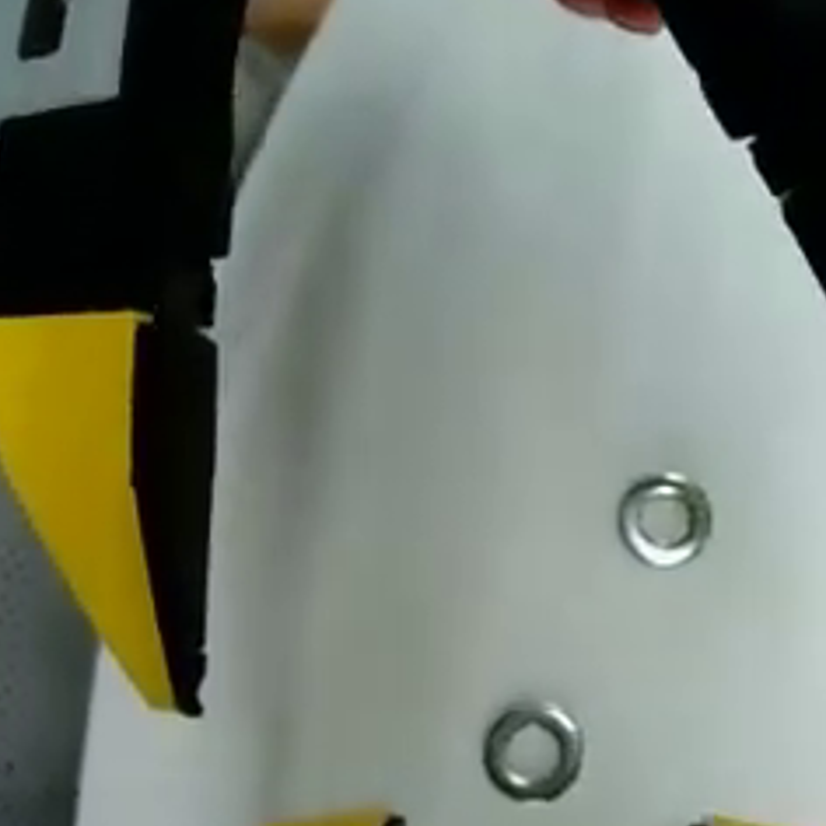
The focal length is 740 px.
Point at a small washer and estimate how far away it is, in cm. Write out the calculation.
Position in the image: (666, 502)
Edges: (666, 474), (666, 568)
Size in pixels = 568 - 474 = 94 px
Physical size ≈ 2.0 cm
Distance from the camera = focal length * physical size / size in pixels = 740 * 2.0 / 94 = 15.7 cm
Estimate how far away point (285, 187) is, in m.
0.189
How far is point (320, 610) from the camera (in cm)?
15.2
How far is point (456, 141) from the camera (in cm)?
18.9
